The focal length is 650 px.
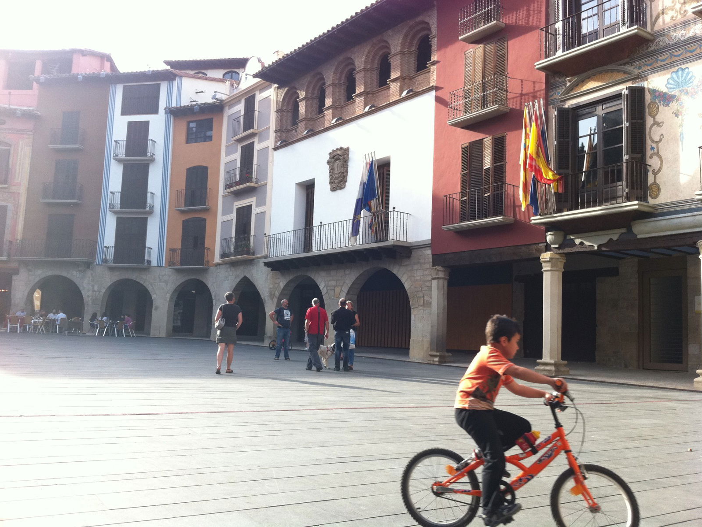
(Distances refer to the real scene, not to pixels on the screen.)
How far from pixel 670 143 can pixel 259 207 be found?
18.1m

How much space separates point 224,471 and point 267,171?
24055 millimetres

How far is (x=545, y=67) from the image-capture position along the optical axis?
1593 centimetres

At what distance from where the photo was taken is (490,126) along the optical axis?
18030mm

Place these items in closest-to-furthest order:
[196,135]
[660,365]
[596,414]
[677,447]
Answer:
[677,447]
[596,414]
[660,365]
[196,135]

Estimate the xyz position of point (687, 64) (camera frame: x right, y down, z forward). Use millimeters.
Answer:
(7039, -4169, 13701)

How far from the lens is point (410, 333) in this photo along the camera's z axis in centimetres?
2172

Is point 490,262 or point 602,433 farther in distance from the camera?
point 490,262

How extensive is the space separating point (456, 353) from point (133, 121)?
22.5 m

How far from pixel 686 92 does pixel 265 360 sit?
11.9m

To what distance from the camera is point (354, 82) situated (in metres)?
24.3

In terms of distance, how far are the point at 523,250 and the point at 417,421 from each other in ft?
33.2

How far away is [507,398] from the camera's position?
397 inches

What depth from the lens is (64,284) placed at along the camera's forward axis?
36943mm

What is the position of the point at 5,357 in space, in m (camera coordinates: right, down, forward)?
(-7.79, 2.11, 14.75)

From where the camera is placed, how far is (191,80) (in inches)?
1388

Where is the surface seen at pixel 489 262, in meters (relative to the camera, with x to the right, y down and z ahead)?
(3.77, -0.02, 17.78)

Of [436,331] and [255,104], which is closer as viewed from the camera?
[436,331]

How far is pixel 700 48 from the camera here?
13458 mm

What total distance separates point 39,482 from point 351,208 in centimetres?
1906

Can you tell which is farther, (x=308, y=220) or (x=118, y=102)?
(x=118, y=102)

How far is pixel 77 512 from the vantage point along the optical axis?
144 inches

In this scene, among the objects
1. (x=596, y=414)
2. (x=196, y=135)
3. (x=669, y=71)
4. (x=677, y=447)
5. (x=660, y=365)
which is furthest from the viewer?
(x=196, y=135)
